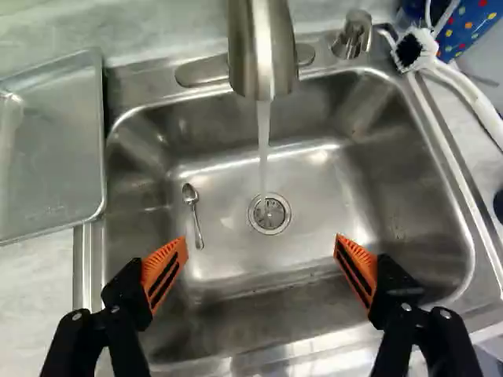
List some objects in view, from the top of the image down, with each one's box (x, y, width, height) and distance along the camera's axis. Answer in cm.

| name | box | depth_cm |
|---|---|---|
| stainless steel faucet | [228, 0, 70, 101] | 12.1 |
| stainless steel faucet | [331, 9, 41, 50] | 32.4 |
| white dish brush | [391, 26, 112, 125] | 30.1 |
| stainless steel sink | [75, 35, 426, 341] | 48.8 |
| metal spoon | [182, 183, 22, 67] | 49.0 |

